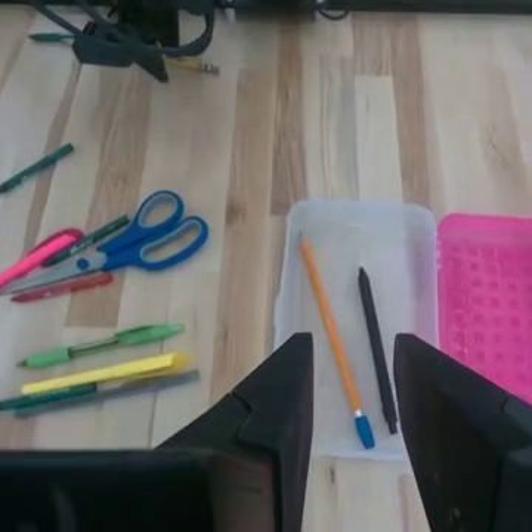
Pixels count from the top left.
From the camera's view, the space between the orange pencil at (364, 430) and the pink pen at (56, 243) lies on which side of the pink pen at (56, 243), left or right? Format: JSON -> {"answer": "right"}
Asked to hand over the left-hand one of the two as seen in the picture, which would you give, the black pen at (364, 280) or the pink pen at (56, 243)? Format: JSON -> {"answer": "the pink pen"}
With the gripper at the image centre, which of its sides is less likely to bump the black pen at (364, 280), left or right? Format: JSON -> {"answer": "left"}
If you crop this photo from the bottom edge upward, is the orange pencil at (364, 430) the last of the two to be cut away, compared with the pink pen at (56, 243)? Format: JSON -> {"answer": "no"}
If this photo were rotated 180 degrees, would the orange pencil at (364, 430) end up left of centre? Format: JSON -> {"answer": "yes"}
